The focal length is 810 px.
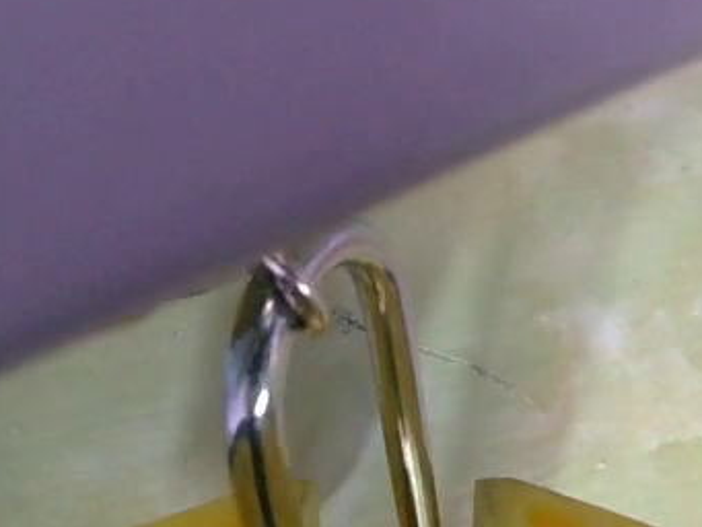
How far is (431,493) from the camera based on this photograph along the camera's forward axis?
0.099 metres

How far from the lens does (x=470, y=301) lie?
0.106 m

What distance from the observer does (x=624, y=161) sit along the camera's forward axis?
0.370 feet

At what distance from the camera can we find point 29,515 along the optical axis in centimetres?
9.2

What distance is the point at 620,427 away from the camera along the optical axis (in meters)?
0.112

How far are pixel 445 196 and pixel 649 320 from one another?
3.5 centimetres

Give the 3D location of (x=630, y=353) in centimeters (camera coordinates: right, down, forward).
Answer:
(3.9, 1.2, 11.2)

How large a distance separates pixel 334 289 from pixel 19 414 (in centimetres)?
3.8

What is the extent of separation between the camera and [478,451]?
10.6 cm

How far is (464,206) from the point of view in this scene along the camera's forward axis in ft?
0.348

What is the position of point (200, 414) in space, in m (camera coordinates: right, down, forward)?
(-0.017, 0.018, 0.097)

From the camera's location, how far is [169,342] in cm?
9.6

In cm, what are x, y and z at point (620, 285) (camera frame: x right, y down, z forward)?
(3.8, 0.3, 11.2)

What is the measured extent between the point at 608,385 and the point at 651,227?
0.077ft

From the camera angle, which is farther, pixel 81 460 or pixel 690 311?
pixel 690 311

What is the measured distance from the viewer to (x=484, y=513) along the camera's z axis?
3.27 inches

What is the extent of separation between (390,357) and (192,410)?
0.079ft

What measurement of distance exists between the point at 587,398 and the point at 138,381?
59 millimetres
